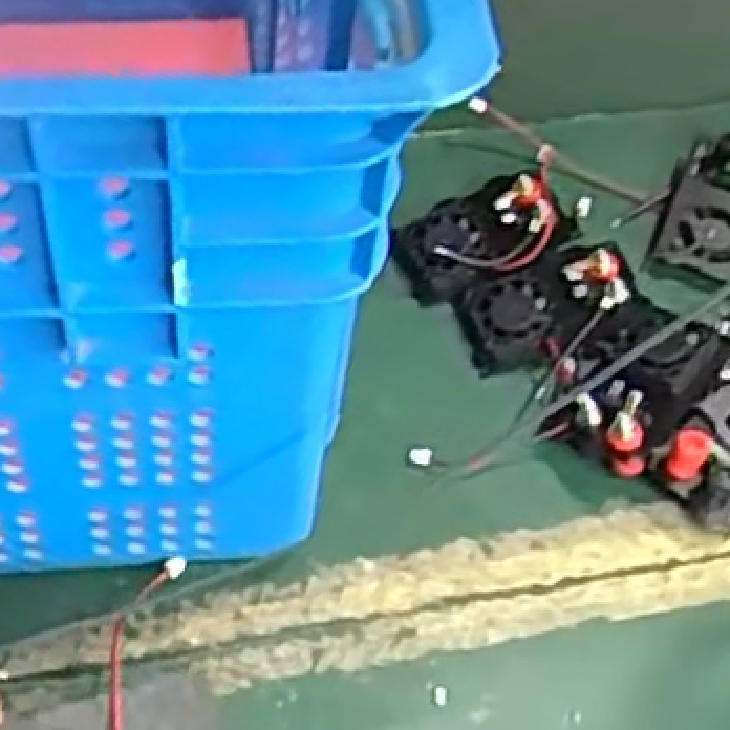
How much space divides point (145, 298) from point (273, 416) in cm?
10.2

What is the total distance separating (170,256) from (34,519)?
19.1cm

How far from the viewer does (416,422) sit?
0.69 meters

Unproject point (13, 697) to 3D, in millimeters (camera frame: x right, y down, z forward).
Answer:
(-149, 141, 582)

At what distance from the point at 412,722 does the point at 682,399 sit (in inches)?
8.01

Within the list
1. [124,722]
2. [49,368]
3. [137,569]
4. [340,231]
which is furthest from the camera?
[137,569]

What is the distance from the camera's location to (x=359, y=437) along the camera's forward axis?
2.234 ft

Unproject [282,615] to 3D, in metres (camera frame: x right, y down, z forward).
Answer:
(-0.037, 0.113, 0.620)

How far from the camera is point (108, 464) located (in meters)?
0.55

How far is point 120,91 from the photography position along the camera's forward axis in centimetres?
36.2

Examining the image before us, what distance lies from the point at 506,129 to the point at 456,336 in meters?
0.16

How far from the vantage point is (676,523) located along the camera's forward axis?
2.178 feet

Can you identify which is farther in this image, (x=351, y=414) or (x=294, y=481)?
(x=351, y=414)

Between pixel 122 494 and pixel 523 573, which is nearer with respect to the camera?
pixel 122 494

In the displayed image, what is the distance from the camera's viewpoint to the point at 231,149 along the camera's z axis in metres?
0.40

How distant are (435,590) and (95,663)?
0.16 metres

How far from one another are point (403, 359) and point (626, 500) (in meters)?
0.13

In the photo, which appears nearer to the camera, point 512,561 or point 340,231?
point 340,231

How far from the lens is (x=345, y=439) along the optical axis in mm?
678

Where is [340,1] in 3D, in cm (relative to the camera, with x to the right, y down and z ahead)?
(-0.9, -13.2, 50.2)

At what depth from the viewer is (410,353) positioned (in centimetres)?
71.6

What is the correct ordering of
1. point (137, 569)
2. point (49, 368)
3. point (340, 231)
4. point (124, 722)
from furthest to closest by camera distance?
point (137, 569) → point (124, 722) → point (49, 368) → point (340, 231)

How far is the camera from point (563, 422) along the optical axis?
2.207 ft
